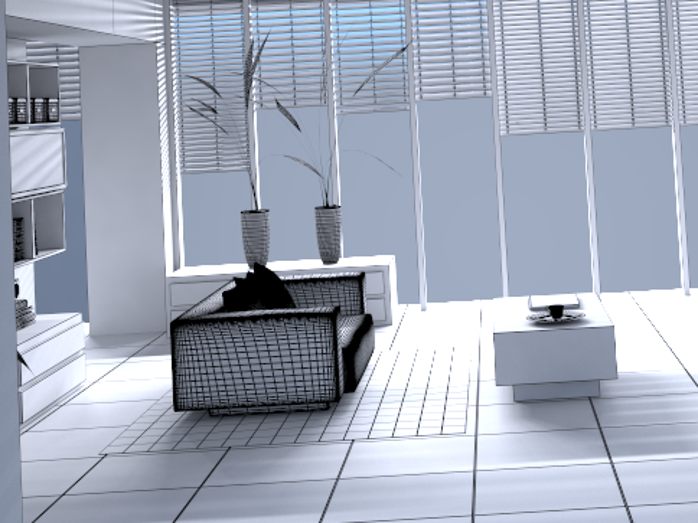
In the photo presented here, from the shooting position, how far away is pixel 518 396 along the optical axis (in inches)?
276

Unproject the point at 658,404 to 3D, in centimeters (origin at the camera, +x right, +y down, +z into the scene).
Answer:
(161, 74, 670)

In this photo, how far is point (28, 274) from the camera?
29.6ft

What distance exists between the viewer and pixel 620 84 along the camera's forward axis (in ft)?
32.8

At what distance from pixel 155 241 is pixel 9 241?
6092 millimetres

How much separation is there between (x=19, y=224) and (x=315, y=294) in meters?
1.87

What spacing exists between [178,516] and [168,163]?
16.7ft

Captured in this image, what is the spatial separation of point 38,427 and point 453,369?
2378mm

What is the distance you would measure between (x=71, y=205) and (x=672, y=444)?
1585 centimetres

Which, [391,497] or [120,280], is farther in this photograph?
[120,280]

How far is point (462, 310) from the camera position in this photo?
33.3 ft

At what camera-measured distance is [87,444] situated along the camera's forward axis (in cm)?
690

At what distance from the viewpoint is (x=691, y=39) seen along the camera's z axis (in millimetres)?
9878

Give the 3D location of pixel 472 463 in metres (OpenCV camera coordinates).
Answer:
(0.56, 0.89, 5.94)

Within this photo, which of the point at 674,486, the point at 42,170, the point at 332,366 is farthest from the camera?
the point at 42,170

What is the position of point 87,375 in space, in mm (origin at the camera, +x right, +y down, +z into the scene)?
(-1667, 700, 8721)

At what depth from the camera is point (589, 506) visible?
5194 millimetres

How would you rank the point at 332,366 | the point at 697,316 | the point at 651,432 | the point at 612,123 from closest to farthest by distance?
the point at 651,432 < the point at 332,366 < the point at 697,316 < the point at 612,123

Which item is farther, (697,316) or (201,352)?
(697,316)

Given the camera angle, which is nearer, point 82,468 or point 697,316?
point 82,468

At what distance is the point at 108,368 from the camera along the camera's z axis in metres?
8.91

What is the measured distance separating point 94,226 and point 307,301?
2513 millimetres

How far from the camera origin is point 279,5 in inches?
431
